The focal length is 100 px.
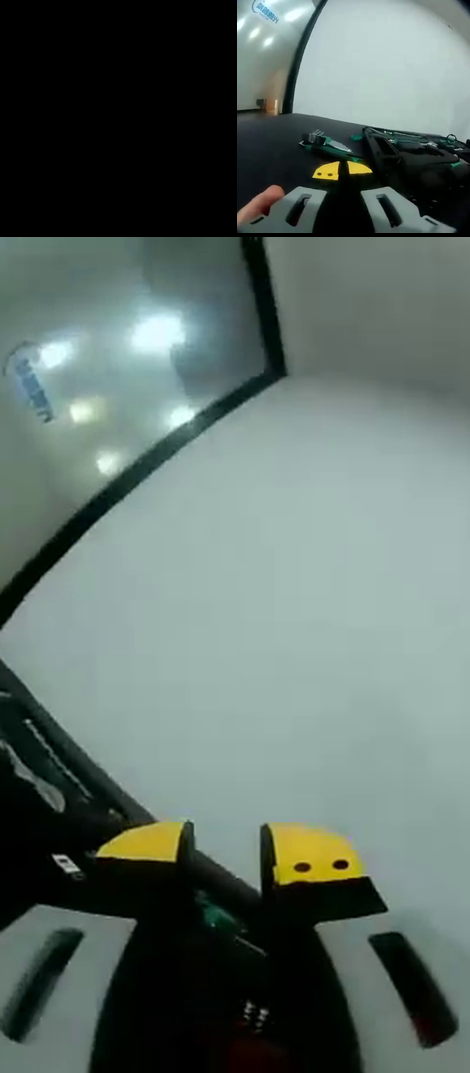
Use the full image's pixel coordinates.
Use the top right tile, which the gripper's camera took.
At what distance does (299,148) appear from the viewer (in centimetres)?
18.6

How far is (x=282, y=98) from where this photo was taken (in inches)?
22.13

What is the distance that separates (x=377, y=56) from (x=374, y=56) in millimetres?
21

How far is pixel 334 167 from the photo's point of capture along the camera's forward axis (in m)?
0.093

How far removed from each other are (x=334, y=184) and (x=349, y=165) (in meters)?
0.032

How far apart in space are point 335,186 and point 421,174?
113 mm

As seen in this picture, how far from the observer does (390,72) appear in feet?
1.977

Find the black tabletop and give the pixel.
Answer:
(247, 145)

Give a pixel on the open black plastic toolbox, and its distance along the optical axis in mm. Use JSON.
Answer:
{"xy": [417, 160], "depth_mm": 144}

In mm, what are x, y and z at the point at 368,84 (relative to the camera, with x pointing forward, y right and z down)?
(615, 93, -197)

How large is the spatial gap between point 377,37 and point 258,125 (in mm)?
852

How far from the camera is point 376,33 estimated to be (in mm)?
569

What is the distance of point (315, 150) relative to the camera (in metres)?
0.184

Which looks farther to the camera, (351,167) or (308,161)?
(308,161)

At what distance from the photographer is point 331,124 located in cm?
46.6

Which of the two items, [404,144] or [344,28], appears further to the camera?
[344,28]

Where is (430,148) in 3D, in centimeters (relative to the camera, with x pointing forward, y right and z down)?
(21.9, 21.8, 8.8)

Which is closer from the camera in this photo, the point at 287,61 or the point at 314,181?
the point at 314,181

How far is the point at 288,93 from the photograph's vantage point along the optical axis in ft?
1.937
